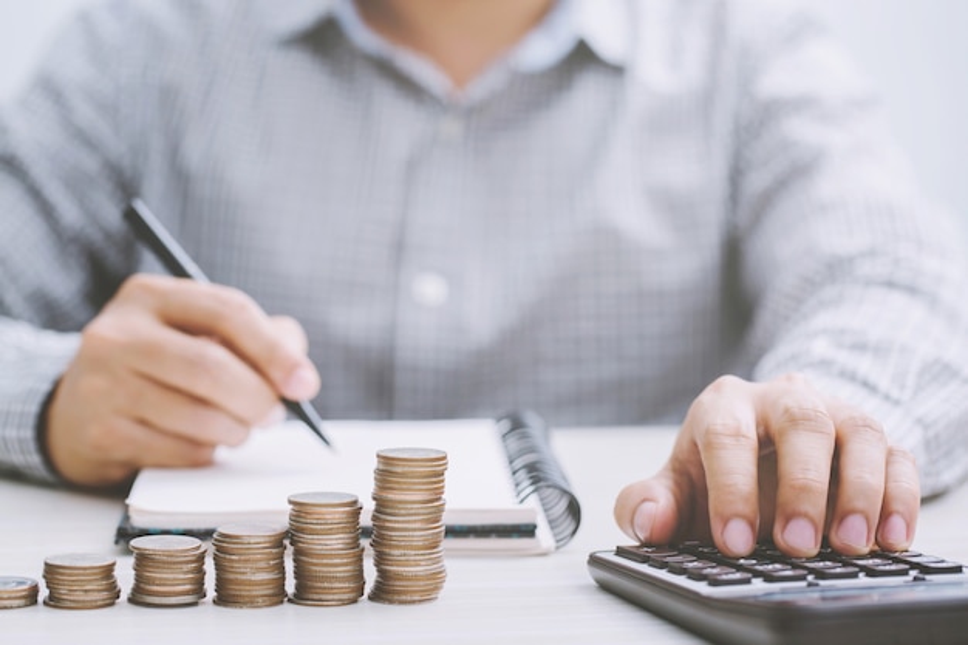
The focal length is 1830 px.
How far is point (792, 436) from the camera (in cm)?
57.8
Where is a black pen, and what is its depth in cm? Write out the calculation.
Pixel: (192, 271)
Endpoints: (130, 203), (331, 444)
Apparent span = √((331 - 130)² + (444 - 203)²) = 314 px
Real span ≈ 12.4 cm
Distance from the camera = focal length · real span / apparent span = 1830 · 12.4 / 314 = 72.3 cm
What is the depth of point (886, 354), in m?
0.752
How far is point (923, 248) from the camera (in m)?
0.879
